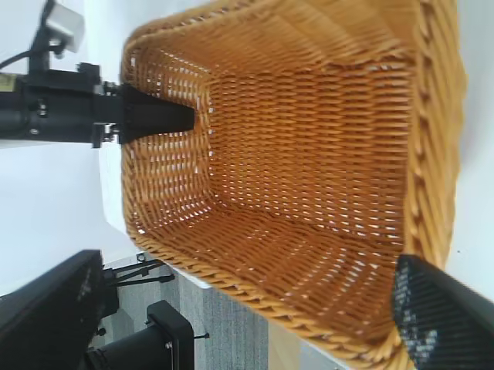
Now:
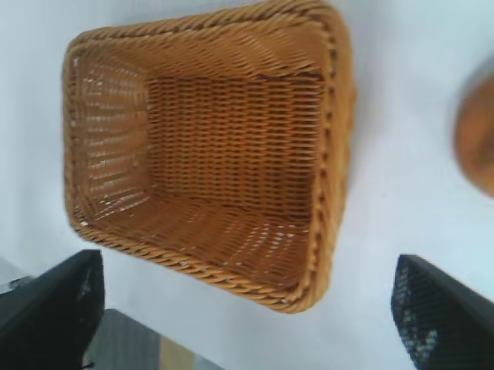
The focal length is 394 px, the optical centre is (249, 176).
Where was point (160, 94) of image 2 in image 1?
[221, 95]
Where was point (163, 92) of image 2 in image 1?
[224, 93]
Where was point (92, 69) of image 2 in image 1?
[150, 69]
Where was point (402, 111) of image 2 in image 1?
out of view
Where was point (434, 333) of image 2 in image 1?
on the gripper
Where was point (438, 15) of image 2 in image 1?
out of view
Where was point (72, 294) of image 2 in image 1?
on the gripper
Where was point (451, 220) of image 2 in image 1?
out of view
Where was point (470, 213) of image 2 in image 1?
out of view
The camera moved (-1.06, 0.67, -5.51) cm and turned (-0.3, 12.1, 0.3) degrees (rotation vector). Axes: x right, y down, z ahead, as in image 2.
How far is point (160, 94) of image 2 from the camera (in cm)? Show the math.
In image 1: (221, 95)
Lens distortion: small
Without the rotation = (221, 95) rotated by (0.3, -12.1, -0.3) degrees = (134, 90)
Disparity in x = 134 - 160 = -26 px
Pixels from centre = 134 - 249 = -115 px
Depth = (focal length × move right - pixels from centre × move ahead) / disparity = (394 × (-1.06) - (-115) × (-5.51)) / (-26) = (-417.64 - 633.65) / (-26) = -1051.29 / (-26) = 40.4 cm
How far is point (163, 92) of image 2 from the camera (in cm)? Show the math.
In image 1: (224, 93)
Lens distortion: small
Without the rotation = (224, 93) rotated by (0.3, -12.1, -0.3) degrees = (137, 88)
Disparity in x = 137 - 163 = -26 px
Pixels from centre = 137 - 249 = -112 px
Depth = (focal length × move right - pixels from centre × move ahead) / disparity = (394 × (-1.06) - (-112) × (-5.51)) / (-26) = (-417.64 - 617.12) / (-26) = -1034.76 / (-26) = 39.8 cm
